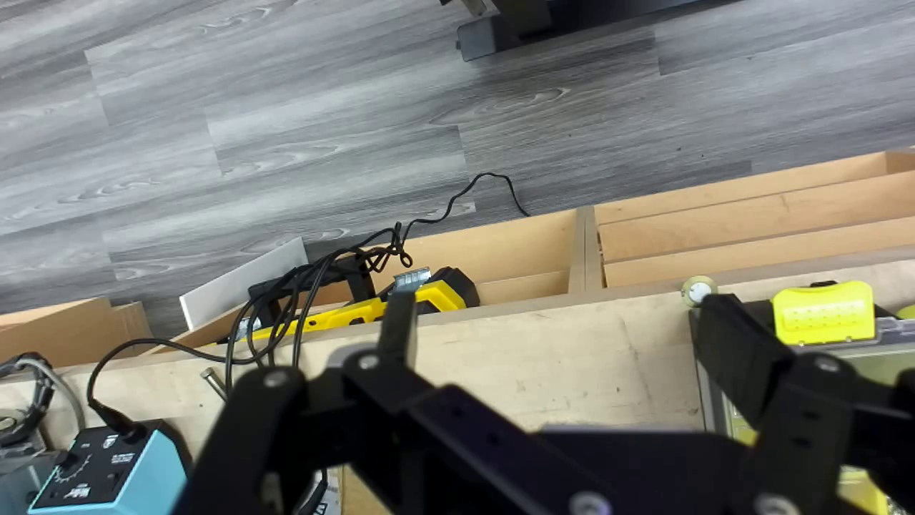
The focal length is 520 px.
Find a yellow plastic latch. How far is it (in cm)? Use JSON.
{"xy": [824, 313], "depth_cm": 29.0}
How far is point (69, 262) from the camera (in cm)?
174.4
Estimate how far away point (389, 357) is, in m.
0.119
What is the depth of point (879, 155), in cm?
104.4
